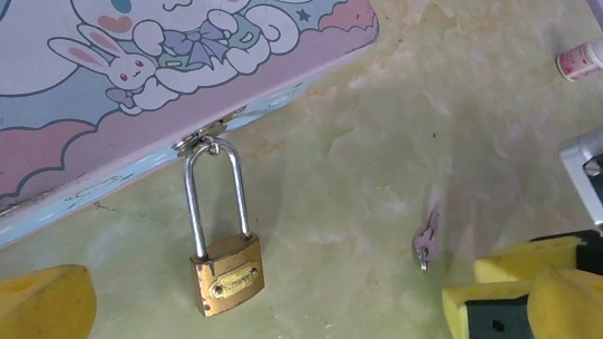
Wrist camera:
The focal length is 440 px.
[request] To hold on to the part of the tin located at (149,26) with a single half-width crop, which side should I cut away, left or right?
[reply] Right
[request] Which image direction, right or left, takes a centred tool toward the tin located at (149,26)?
[reply] Left
